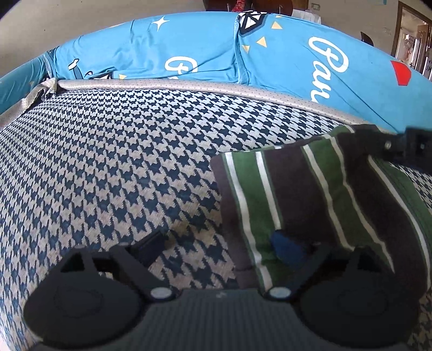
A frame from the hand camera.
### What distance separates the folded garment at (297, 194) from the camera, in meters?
0.156

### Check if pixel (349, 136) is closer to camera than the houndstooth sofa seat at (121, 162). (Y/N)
Y

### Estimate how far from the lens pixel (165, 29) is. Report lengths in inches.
12.9

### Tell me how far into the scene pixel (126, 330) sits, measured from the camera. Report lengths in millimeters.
40

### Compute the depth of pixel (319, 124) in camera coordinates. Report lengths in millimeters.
279

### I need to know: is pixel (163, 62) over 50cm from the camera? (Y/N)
N

